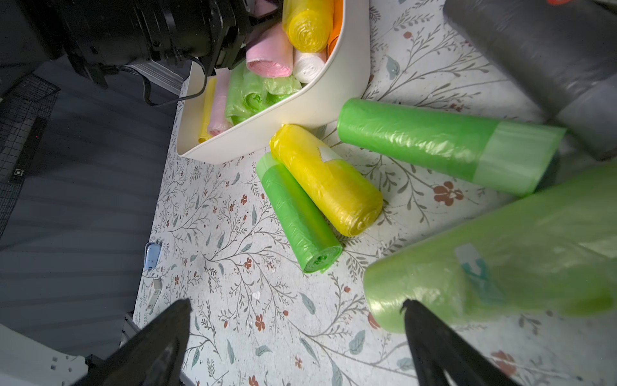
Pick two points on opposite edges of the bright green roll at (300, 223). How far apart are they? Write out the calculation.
Physical size ≈ 14.8 cm
Opposite edges: (260, 158), (328, 267)
Size in the image = √((328 − 260)² + (267 − 158)²) = 128 px
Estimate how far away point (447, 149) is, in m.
0.150
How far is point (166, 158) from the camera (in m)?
0.695
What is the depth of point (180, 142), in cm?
40.8
